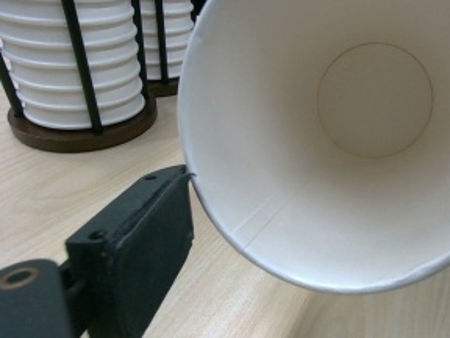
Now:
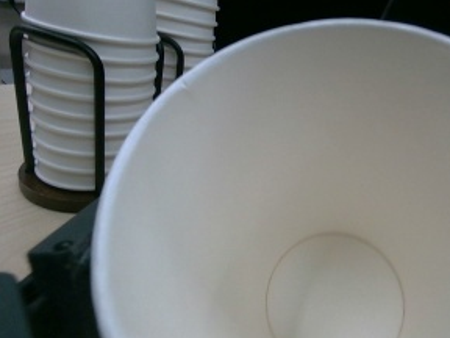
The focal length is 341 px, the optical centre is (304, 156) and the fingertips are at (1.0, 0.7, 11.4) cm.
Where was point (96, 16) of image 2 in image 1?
out of view
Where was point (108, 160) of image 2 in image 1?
[99, 93]
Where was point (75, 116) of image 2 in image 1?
[50, 46]
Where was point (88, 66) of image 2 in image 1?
out of view
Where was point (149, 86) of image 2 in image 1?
[126, 4]
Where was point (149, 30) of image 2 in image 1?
out of view
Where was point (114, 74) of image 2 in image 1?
out of view
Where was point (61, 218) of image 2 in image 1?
[64, 158]
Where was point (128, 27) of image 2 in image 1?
out of view
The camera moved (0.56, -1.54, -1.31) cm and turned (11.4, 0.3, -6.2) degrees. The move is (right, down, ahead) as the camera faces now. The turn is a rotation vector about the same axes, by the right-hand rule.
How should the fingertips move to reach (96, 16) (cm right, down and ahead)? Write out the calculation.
In image 1: out of view, so can't triangulate
Estimated depth: about 22.2 cm
Right of the camera: about -13.8 cm
Down from the camera: about -9.3 cm
Offset = (right, down, depth) - fingertips = (-13.8, -9.3, 22.2) - (1.0, 0.7, 11.4) = (-14.8, -10.0, 10.8) cm
Would closing now pinch that exact spot? no
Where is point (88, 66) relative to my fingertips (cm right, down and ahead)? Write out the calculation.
In image 1: out of view, so can't triangulate
Estimated depth: about 22.6 cm
Right of the camera: about -14.5 cm
Down from the camera: about -6.1 cm
Offset = (right, down, depth) - fingertips = (-14.5, -6.1, 22.6) - (1.0, 0.7, 11.4) = (-15.5, -6.8, 11.2) cm
Would closing now pinch that exact spot? no
